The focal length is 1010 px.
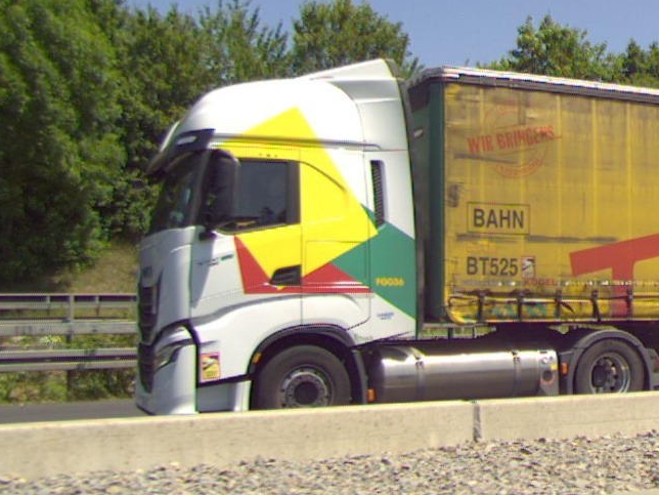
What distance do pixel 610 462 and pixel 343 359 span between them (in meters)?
6.75

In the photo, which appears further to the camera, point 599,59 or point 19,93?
point 599,59

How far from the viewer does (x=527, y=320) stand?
11633 mm

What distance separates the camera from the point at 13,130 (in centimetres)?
3548

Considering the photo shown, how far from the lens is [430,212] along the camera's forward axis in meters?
11.5

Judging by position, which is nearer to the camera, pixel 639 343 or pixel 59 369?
pixel 639 343

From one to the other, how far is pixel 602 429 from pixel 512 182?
657 centimetres

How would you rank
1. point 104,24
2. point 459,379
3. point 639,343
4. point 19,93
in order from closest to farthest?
point 459,379 < point 639,343 < point 19,93 < point 104,24

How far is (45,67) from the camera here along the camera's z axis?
1363 inches

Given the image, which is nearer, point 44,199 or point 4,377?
point 4,377

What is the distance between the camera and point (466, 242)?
11617mm

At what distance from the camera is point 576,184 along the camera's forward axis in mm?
11982

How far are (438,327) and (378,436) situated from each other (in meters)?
6.91

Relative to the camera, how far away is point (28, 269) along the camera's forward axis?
38.1m

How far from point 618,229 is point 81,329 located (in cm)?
979

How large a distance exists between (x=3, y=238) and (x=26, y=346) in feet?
68.7

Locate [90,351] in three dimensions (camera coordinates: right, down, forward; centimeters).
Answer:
(-363, 159, 1755)

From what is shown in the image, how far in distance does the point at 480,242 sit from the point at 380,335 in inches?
62.4

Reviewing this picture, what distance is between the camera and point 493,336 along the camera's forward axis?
38.5 ft

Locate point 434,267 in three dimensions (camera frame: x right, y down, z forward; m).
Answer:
(1.20, 0.23, 11.47)

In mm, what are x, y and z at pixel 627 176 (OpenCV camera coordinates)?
(3696, -854, 12154)

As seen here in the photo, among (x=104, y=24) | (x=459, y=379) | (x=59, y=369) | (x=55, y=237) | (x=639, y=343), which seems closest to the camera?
(x=459, y=379)

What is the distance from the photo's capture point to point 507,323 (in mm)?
11670
